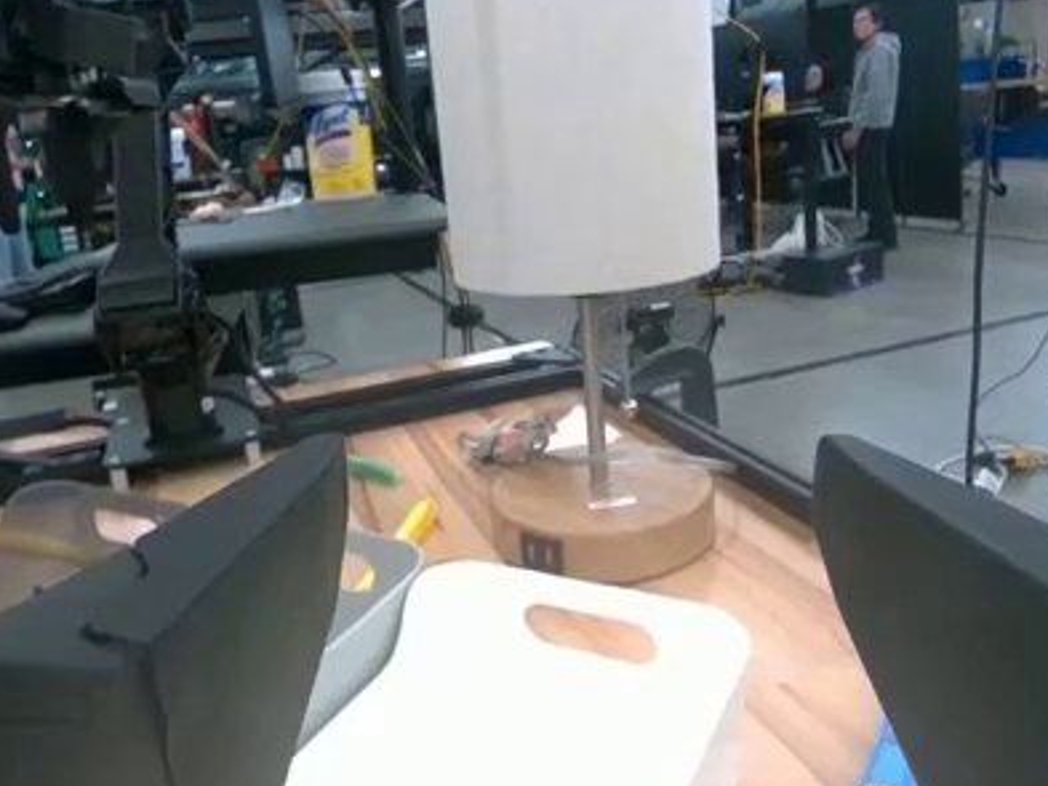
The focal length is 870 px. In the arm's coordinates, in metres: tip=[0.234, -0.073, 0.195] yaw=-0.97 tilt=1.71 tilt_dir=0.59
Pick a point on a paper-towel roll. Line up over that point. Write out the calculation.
Paper-towel roll: pixel (569, 1)
Spot straight below the gripper: below the picture
Gap right in the picture ≈ 0.028 m
Gap up in the picture ≈ 0.317 m
Picture right, in the arm's axes = (cos(yaw), sin(yaw)) = (cos(-0.97), sin(-0.97)) = (0.565, -0.825)
Picture up, in the arm's axes = (-sin(yaw), cos(yaw)) = (0.825, 0.565)
Move = gap right · picture right + gap up · picture up = 0.028 · (0.565, -0.825) + 0.317 · (0.825, 0.565) = (0.277, 0.156) m
Goal = tip + move = (0.234, -0.073) + (0.277, 0.156) = (0.511, 0.083) m
Length of the move = √(0.277² + 0.156²) = 0.318 m
Lined up already (within 0.02 m)? 0.318 ≥ 0.02, so no
